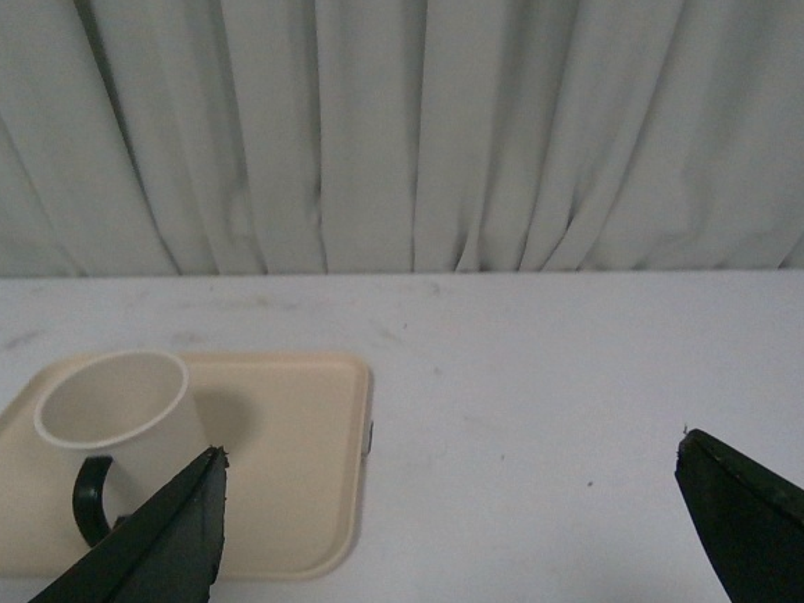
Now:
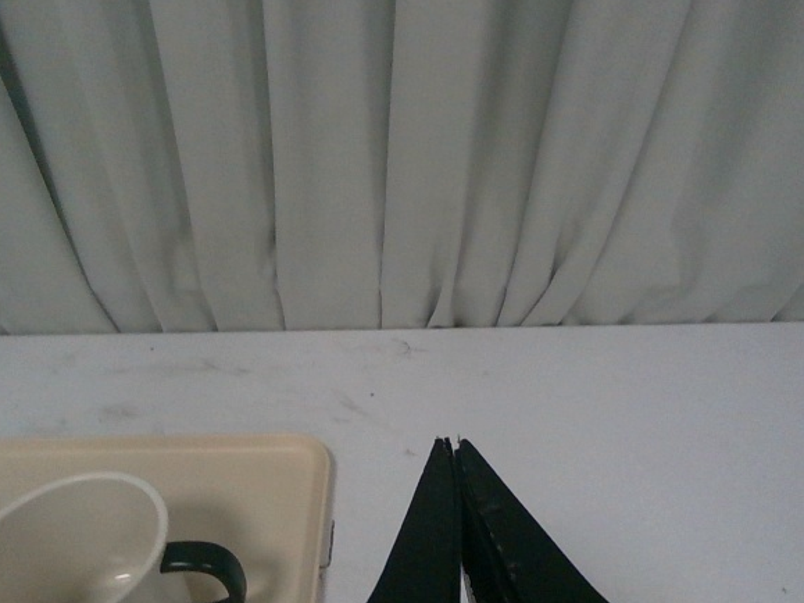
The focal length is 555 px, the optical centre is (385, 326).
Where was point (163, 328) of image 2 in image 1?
[220, 271]
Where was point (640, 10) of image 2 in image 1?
out of view
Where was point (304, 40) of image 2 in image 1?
[349, 8]
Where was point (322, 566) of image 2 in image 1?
[363, 453]
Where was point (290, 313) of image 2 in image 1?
[333, 257]
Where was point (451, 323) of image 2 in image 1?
[478, 266]
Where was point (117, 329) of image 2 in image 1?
[180, 272]
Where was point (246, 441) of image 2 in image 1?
[297, 359]
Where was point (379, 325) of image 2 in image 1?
[412, 269]
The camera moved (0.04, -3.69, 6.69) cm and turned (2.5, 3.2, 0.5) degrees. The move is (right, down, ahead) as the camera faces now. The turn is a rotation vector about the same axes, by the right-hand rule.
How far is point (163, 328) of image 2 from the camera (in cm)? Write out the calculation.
In image 1: (220, 271)
Lens distortion: small
Without the rotation = (220, 271) rotated by (-2.5, -3.2, -0.5) degrees = (186, 296)
Shift in y = 296 - 328 = -32 px
Pixels from centre = 296 - 326 = -30 px
Depth = (focal length * move down - pixels from centre * move ahead) / shift = (555 * (-3.69) - (-30) * 6.69) / (-32) = (-2047.95 - (-200.7)) / (-32) = -1847.25 / (-32) = 57.7 cm
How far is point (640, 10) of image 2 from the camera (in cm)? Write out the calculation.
In image 1: out of view, so can't triangulate
Estimated depth: about 37.7 cm
